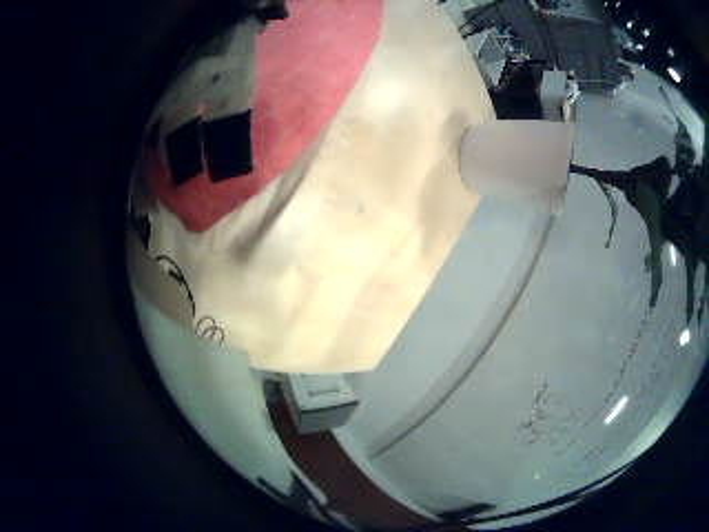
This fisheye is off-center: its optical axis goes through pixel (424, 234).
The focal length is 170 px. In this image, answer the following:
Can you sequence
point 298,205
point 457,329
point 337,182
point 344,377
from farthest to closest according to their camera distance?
point 344,377 > point 457,329 > point 337,182 > point 298,205

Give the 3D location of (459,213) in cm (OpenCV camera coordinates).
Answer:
(8.3, -5.0, 39.5)

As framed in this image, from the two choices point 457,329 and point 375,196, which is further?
point 457,329

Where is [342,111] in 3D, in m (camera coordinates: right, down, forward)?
(-0.102, -0.151, 0.162)

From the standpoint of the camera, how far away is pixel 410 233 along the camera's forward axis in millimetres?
309

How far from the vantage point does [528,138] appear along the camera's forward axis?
22.5 cm

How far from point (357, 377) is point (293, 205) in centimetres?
131.1

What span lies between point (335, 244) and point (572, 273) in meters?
0.86

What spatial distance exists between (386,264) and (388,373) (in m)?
0.95

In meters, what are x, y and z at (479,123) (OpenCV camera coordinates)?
(0.129, -0.264, 0.337)

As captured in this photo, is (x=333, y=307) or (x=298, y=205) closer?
(x=298, y=205)

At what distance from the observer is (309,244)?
19.1 centimetres

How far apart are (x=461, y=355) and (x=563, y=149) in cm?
86.0

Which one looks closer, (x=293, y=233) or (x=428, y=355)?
(x=293, y=233)

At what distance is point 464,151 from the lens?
311 millimetres

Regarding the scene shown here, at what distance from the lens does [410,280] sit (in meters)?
0.35

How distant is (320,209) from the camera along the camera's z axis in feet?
0.62

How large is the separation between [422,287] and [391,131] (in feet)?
1.08

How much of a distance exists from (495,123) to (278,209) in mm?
380

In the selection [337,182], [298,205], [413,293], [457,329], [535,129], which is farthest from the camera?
[457,329]

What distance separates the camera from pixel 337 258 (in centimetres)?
22.5

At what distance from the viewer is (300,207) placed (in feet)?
0.56

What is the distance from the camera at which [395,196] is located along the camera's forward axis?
10.18 inches
